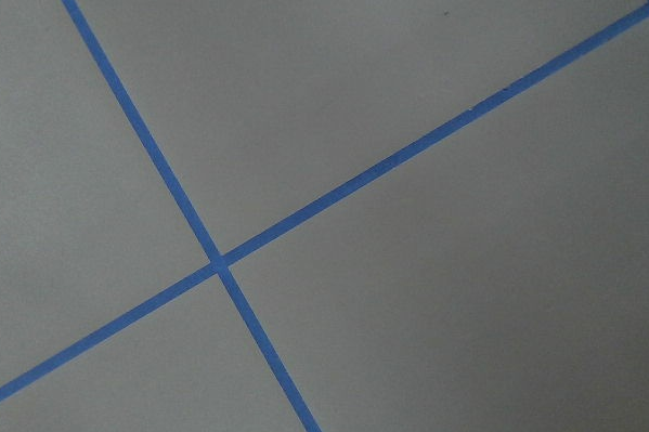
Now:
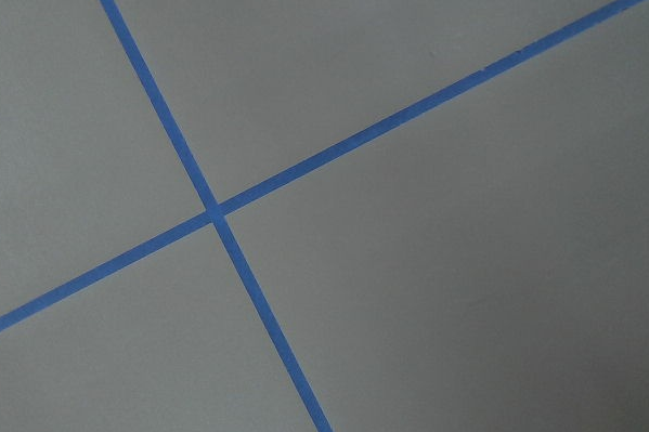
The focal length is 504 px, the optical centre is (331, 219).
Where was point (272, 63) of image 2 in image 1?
[265, 117]
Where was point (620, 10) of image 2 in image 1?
[605, 40]
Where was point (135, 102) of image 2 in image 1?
[138, 163]
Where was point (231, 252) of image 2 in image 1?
[236, 302]
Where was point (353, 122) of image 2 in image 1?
[347, 169]
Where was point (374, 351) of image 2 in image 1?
[381, 391]
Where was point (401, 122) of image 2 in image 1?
[394, 166]
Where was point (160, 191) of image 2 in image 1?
[166, 246]
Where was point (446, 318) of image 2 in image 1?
[450, 356]
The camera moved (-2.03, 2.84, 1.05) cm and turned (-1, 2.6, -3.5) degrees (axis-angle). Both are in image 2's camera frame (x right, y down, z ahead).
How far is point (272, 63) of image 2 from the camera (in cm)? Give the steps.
Same point in image 1: (265, 117)
Lens distortion: small
Corrected for the turn = (265, 117) rotated by (1, -2.6, 3.5) degrees = (248, 103)
Disparity in y = 103 - 63 = 40 px
Pixels from centre = 103 - 219 = -116 px
Depth = (focal length × move down - pixels from centre × move ahead) / disparity = (504 × 2.84 - (-116) × 1.05) / 40 = (1431.36 - (-121.8)) / 40 = 1553.16 / 40 = 38.8 cm
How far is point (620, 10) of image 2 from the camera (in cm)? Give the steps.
Same point in image 1: (605, 40)
Lens distortion: small
Corrected for the turn = (605, 40) rotated by (1, -2.6, 3.5) degrees = (588, 51)
Disparity in y = 51 - 10 = 41 px
Pixels from centre = 51 - 219 = -168 px
Depth = (focal length × move down - pixels from centre × move ahead) / disparity = (504 × 2.84 - (-168) × 1.05) / 41 = (1431.36 - (-176.4)) / 41 = 1607.76 / 41 = 39.2 cm
